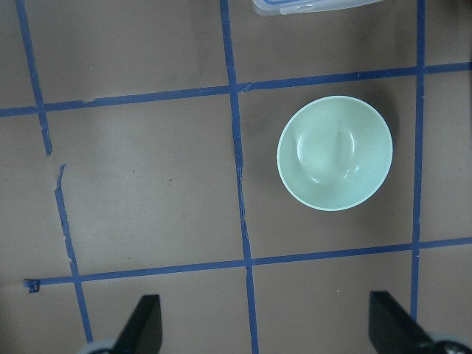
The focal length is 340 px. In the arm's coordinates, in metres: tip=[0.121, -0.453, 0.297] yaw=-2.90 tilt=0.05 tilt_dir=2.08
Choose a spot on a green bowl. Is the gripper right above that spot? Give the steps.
Green bowl: pixel (335, 150)
Where the gripper would land: (243, 184)
Offset right in the image ≈ 0.121 m
Offset up in the image ≈ 0.042 m
Image right, in the arm's axes = (cos(yaw), sin(yaw)) = (cos(-2.90), sin(-2.90)) = (-0.971, -0.239)
Image up, in the arm's axes = (-sin(yaw), cos(yaw)) = (0.239, -0.971)
Move = offset right × image right + offset up × image up = 0.121 × (-0.971, -0.239) + 0.042 × (0.239, -0.971) = (-0.107, -0.070) m
New position = tip + move = (0.121, -0.453) + (-0.107, -0.070) = (0.014, -0.523) m
Length of the move = √((-0.107)² + (-0.070)²) = 0.128 m
Lined up (within 0.02 m)? 0.128 ≥ 0.02, so no
